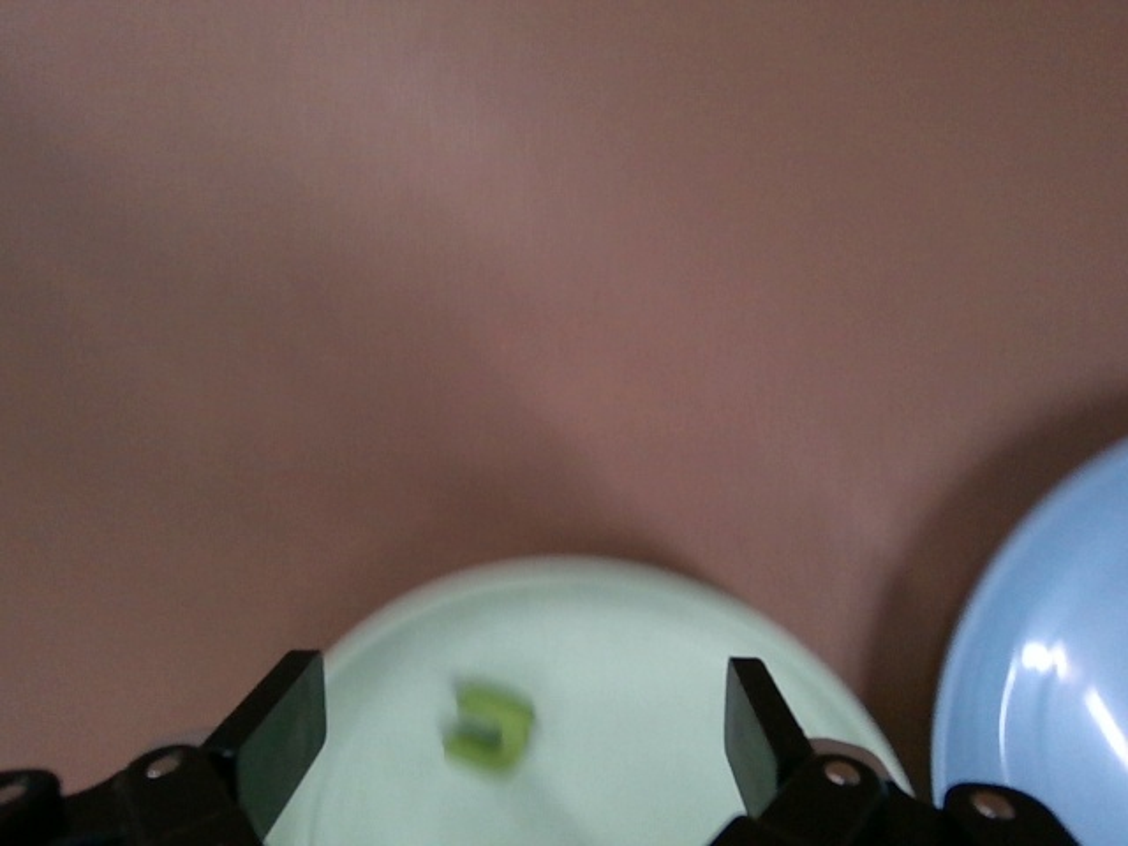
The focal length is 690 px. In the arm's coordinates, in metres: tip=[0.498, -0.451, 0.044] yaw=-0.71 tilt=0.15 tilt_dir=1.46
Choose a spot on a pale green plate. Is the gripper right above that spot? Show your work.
Pale green plate: pixel (615, 617)
Where the gripper would land: (547, 641)
Offset right in the image ≈ 0.020 m
Offset up in the image ≈ 0.007 m
Image right, in the arm's axes = (cos(yaw), sin(yaw)) = (cos(-0.71), sin(-0.71)) = (0.758, -0.652)
Image up, in the arm's axes = (-sin(yaw), cos(yaw)) = (0.652, 0.758)
Move = offset right · image right + offset up · image up = 0.020 · (0.758, -0.652) + 0.007 · (0.652, 0.758) = (0.020, -0.008) m
New position = tip + move = (0.498, -0.451) + (0.020, -0.008) = (0.518, -0.459) m
Distance to move = √(0.020² + (-0.008)²) = 0.022 m
Lined up (within 0.02 m)? 0.022 ≥ 0.02, so no
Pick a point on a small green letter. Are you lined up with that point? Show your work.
Small green letter: pixel (490, 728)
Where the gripper would land: (547, 641)
Offset right in the image ≈ -0.018 m
Offset up in the image ≈ -0.028 m
Image right, in the arm's axes = (cos(yaw), sin(yaw)) = (cos(-0.71), sin(-0.71)) = (0.758, -0.652)
Image up, in the arm's axes = (-sin(yaw), cos(yaw)) = (0.652, 0.758)
Move = offset right · image right + offset up · image up = -0.018 · (0.758, -0.652) + (-0.028) · (0.652, 0.758) = (-0.032, -0.009) m
New position = tip + move = (0.498, -0.451) + (-0.032, -0.009) = (0.466, -0.460) m
Distance to move = √((-0.032)² + (-0.009)²) = 0.033 m
Lined up (within 0.02 m)? 0.033 ≥ 0.02, so no
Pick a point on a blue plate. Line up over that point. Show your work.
Blue plate: pixel (1058, 654)
Where the gripper would land: (547, 641)
Offset right in the image ≈ 0.146 m
Offset up in the image ≈ -0.005 m
Image right, in the arm's axes = (cos(yaw), sin(yaw)) = (cos(-0.71), sin(-0.71)) = (0.758, -0.652)
Image up, in the arm's axes = (-sin(yaw), cos(yaw)) = (0.652, 0.758)
Move = offset right · image right + offset up · image up = 0.146 · (0.758, -0.652) + (-0.005) · (0.652, 0.758) = (0.107, -0.099) m
New position = tip + move = (0.498, -0.451) + (0.107, -0.099) = (0.605, -0.550) m
Distance to move = √(0.107² + (-0.099)²) = 0.146 m
Already lined up (within 0.02 m)? 0.146 ≥ 0.02, so no
